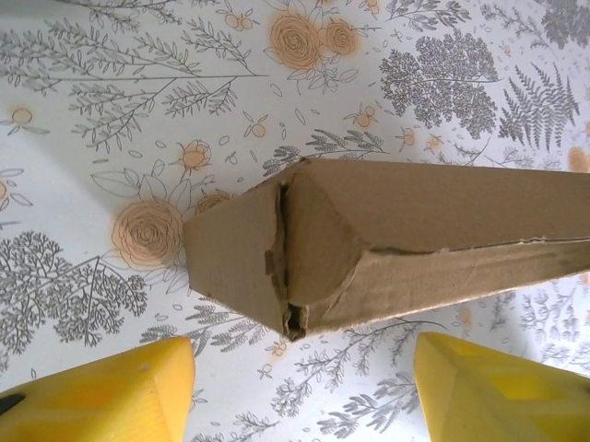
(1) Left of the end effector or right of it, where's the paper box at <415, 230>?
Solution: Right
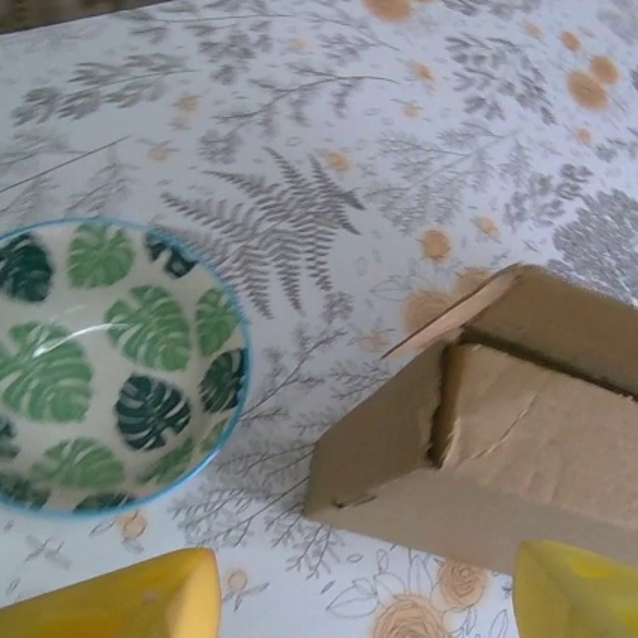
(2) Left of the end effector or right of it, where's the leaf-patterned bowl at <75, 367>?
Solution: Left
